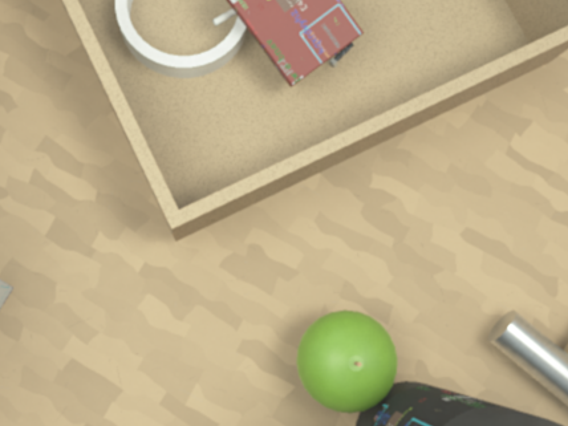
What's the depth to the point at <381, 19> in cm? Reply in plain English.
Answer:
55.2 centimeters, roughly.
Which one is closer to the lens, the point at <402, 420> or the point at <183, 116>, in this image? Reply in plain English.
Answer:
The point at <402, 420> is the nearer one.
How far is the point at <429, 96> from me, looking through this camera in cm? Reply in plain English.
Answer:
It's about 47.1 centimeters away.
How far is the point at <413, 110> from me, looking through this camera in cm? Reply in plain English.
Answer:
I'd estimate 46.9 centimeters.
